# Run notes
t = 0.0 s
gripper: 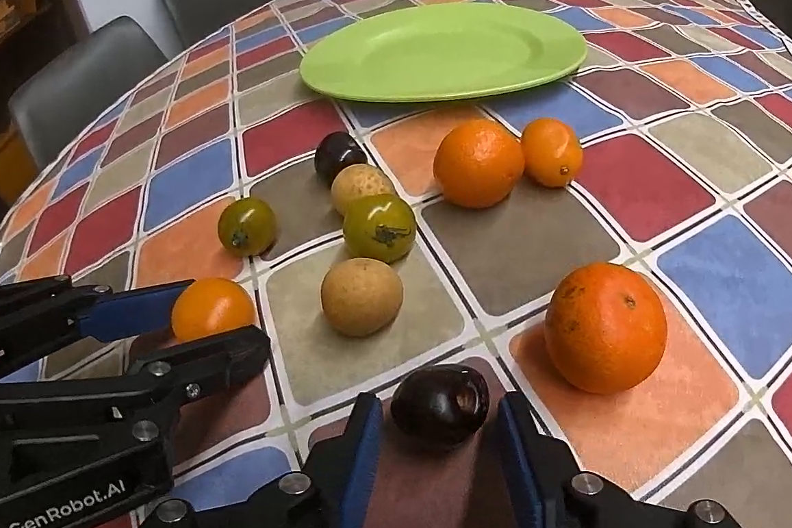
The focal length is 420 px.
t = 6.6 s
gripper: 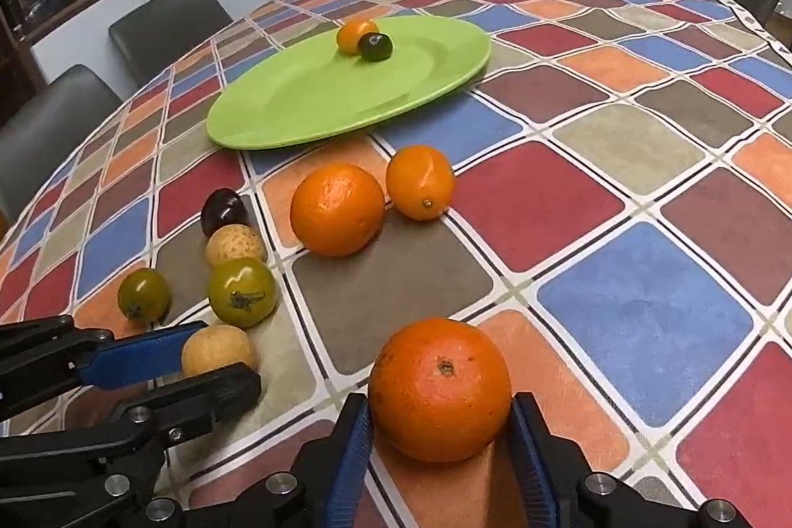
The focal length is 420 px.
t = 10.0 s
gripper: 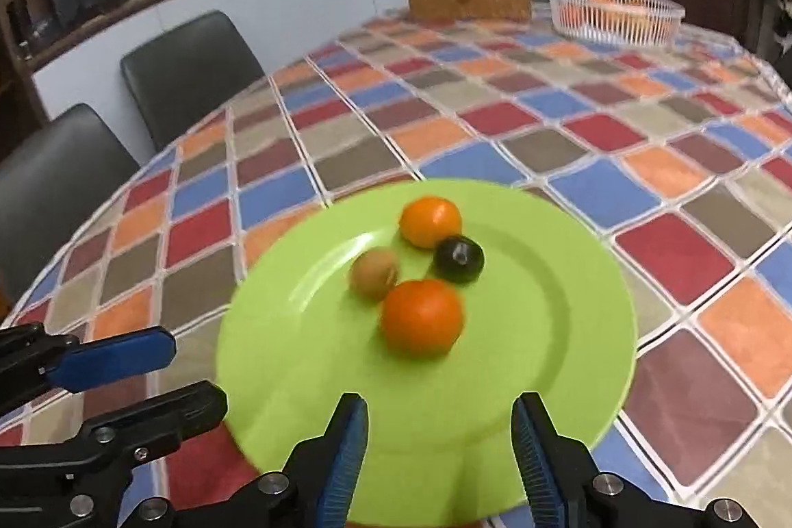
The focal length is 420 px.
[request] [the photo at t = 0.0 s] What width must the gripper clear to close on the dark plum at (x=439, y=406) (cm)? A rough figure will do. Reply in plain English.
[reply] I'd say 3 cm.
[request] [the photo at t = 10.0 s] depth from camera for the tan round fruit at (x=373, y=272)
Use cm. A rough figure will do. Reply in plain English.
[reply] The camera is 22 cm from the tan round fruit at (x=373, y=272).
